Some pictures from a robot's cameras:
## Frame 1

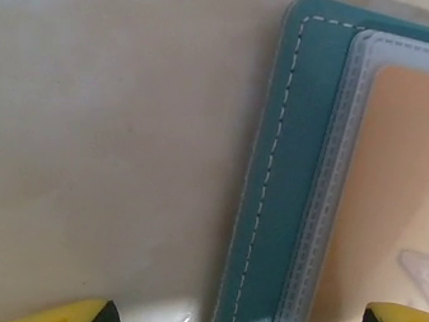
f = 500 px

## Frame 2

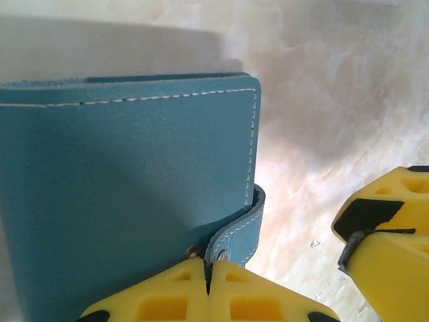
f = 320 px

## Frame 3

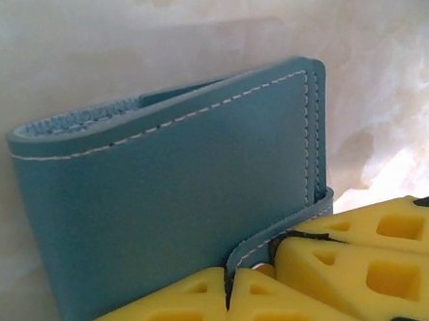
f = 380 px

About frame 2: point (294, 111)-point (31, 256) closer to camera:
point (31, 256)
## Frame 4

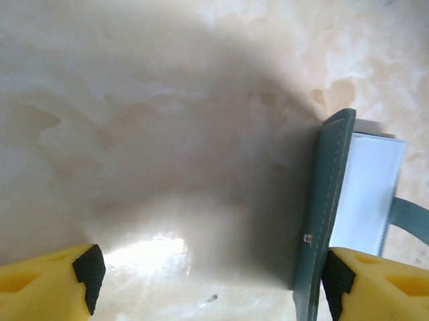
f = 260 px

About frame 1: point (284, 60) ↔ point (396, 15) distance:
2.8 cm
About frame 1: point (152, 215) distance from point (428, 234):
5.5 cm
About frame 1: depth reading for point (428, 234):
10.0 cm
